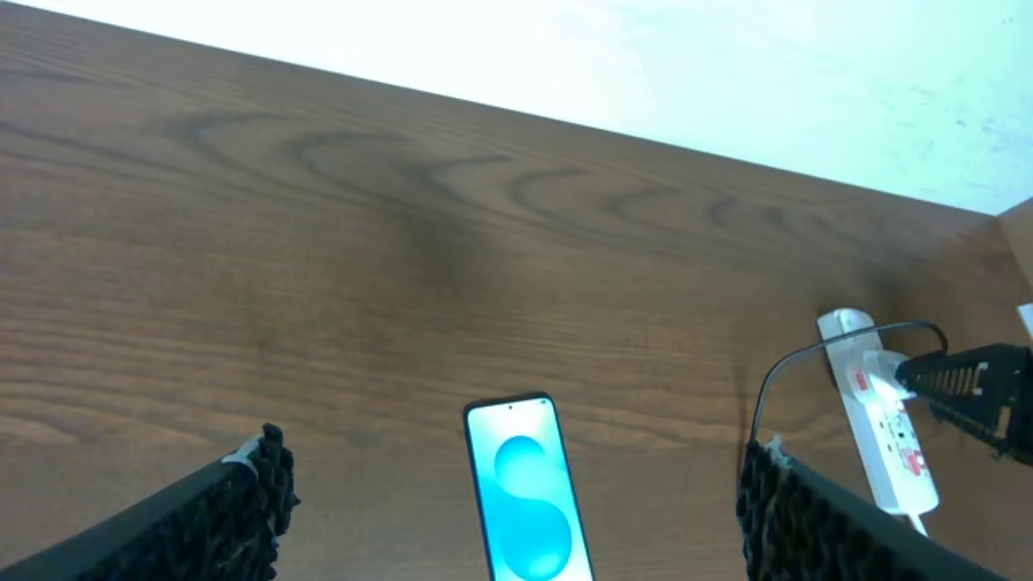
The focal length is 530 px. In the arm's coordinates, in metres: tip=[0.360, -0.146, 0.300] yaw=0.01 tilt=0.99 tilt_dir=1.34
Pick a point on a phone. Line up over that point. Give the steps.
Phone: pixel (536, 546)
Going straight down, the gripper lands at: (364, 544)
Offset right in the picture: about 0.121 m
Offset up in the picture: about 0.002 m
Picture right, in the arm's axes = (cos(yaw), sin(yaw)) = (cos(0.01), sin(0.01)) = (1.000, 0.010)
Picture up, in the arm's axes = (-sin(yaw), cos(yaw)) = (-0.010, 1.000)
Move = offset right * picture right + offset up * picture up = 0.121 * (1.000, 0.010) + 0.002 * (-0.010, 1.000) = (0.121, 0.003) m
Goal = tip + move = (0.360, -0.146) + (0.121, 0.003) = (0.481, -0.143) m
Distance to move = sqrt(0.121^2 + 0.003^2) = 0.121 m
Lined up already (within 0.02 m)? 0.121 >= 0.02, so no
